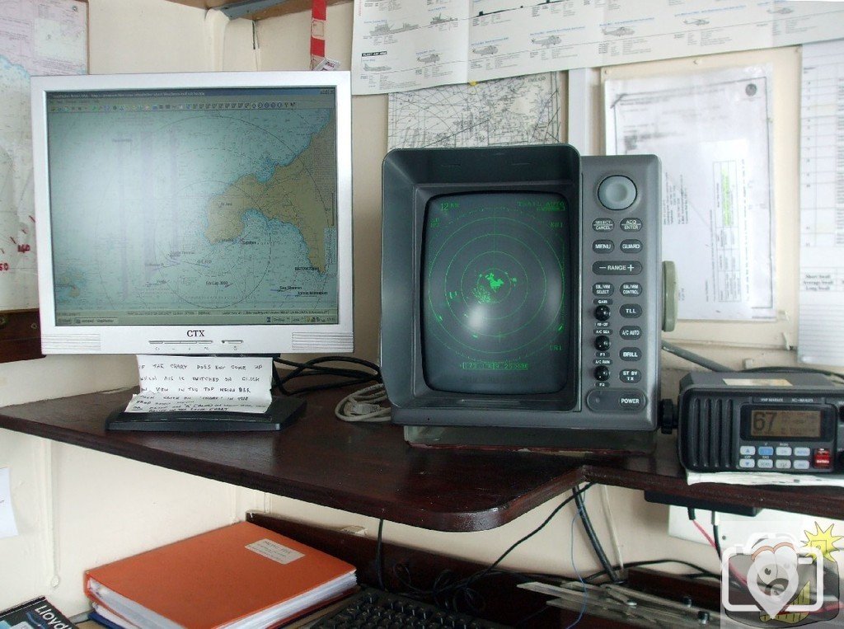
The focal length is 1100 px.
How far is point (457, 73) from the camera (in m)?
1.395
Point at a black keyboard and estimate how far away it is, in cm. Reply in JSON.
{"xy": [396, 615], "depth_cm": 126.4}
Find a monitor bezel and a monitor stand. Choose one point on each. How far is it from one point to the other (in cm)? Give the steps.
Monitor bezel: pixel (190, 333), depth: about 126.8 cm
Monitor stand: pixel (205, 396), depth: about 126.9 cm
Gap in the image plane: about 7.5 cm
Depth gap = 126.9 - 126.8 = 0.1 cm
Straight-line distance = sqrt(gap in the image plane^2 + depth gap^2) = sqrt(7.5^2 + 0.1^2) = 7.5 cm
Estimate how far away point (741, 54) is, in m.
1.223
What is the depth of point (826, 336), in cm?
118.2
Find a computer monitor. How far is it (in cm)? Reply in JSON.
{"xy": [194, 213], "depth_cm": 127.3}
